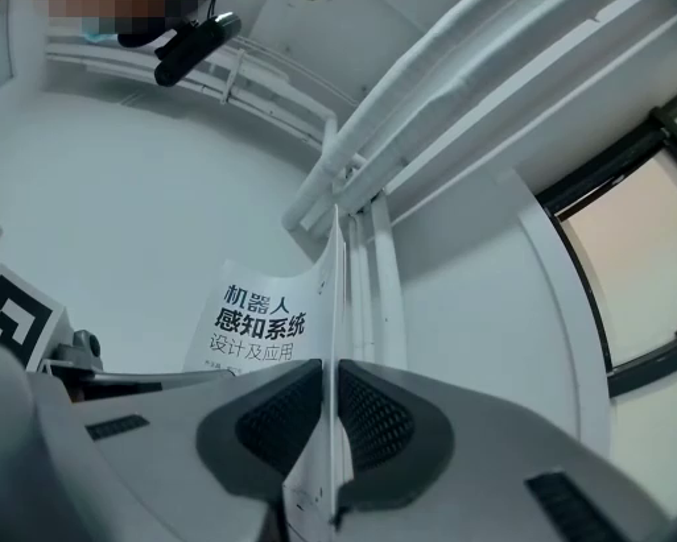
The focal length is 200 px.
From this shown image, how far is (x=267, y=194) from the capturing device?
124.1cm

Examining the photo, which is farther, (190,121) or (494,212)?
(190,121)

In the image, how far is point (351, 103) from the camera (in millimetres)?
1373

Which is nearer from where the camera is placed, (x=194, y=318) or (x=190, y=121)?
(x=194, y=318)

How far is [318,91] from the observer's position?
128.3cm

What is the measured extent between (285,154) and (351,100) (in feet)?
2.452

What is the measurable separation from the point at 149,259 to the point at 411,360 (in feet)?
4.109

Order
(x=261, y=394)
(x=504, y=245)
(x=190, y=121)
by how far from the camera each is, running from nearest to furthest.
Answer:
1. (x=261, y=394)
2. (x=504, y=245)
3. (x=190, y=121)

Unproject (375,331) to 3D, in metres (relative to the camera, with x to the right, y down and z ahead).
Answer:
(0.158, 0.260, 0.829)

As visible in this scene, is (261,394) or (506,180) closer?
(261,394)

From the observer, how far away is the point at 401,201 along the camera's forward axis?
109.4 cm

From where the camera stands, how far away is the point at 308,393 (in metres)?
0.094

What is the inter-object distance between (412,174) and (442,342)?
2.694ft

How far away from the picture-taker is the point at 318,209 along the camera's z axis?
46.82 inches

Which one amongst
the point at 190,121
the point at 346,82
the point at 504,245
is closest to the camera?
the point at 504,245

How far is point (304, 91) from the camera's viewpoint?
1.274 meters

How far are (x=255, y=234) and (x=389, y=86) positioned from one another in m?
0.972

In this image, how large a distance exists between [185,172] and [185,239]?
1.554 ft

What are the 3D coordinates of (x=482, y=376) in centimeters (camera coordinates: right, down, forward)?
(49.9, 36.9, 56.4)

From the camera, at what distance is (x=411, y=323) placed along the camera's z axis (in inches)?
34.80

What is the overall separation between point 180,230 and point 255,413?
3.607 ft

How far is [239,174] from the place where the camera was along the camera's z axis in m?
1.164

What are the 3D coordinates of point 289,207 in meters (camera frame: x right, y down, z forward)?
(-0.297, -0.386, 1.157)
